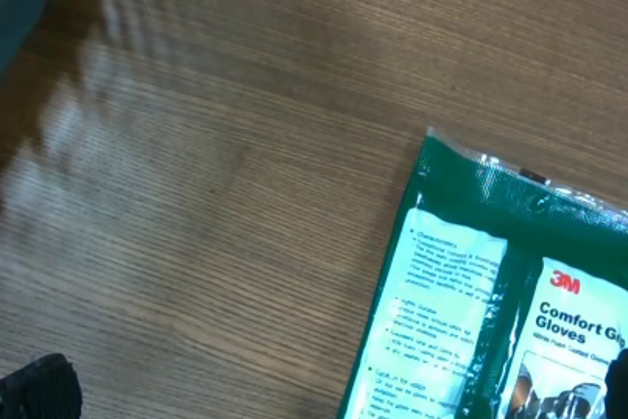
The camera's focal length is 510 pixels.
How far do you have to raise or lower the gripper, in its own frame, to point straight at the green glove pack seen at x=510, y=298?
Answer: 75 millimeters down
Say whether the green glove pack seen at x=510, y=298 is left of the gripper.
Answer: no
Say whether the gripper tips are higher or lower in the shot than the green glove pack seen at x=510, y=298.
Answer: lower
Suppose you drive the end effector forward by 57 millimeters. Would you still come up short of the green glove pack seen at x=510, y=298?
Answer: yes
